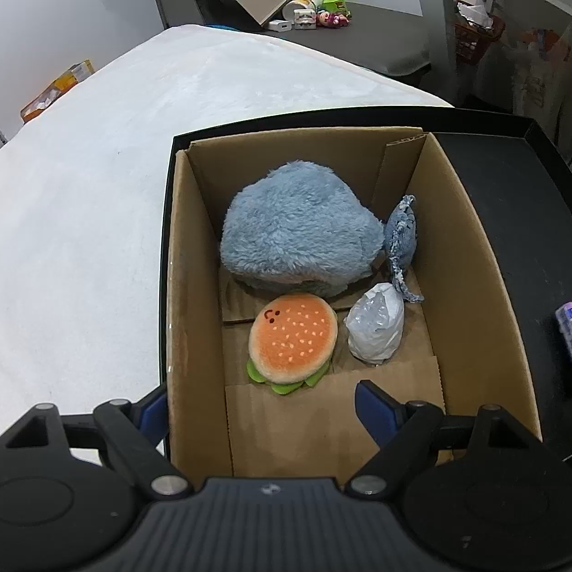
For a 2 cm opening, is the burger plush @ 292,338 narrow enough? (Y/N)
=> N
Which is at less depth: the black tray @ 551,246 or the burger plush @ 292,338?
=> burger plush
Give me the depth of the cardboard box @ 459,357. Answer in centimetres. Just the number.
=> 17.6
